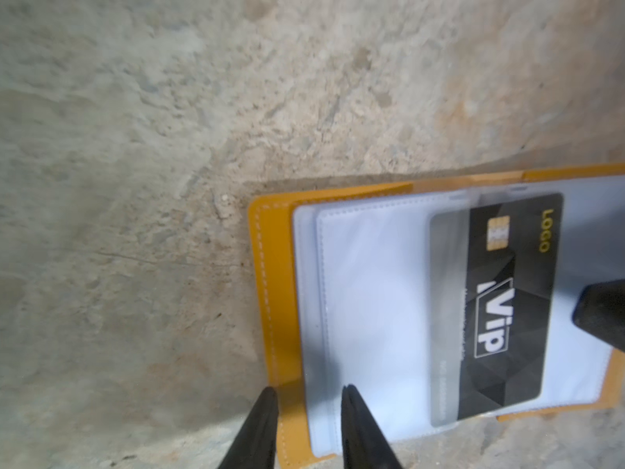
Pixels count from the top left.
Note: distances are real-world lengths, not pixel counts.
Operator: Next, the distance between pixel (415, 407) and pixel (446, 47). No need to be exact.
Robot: Just about 5 in.
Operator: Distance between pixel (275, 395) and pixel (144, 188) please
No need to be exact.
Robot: Around 3 in.
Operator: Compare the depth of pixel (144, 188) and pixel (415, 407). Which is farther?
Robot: Pixel (415, 407), it's more distant.
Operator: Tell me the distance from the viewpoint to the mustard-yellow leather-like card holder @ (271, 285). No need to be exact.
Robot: The depth is 3 in.
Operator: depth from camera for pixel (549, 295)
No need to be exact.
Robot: Somewhere near 4 in.
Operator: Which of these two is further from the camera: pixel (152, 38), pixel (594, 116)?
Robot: Pixel (594, 116), it's more distant.
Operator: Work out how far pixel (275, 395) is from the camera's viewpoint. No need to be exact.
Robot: It's 3 in away.
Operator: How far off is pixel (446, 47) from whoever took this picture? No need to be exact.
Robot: Pixel (446, 47) sits about 3 in away.
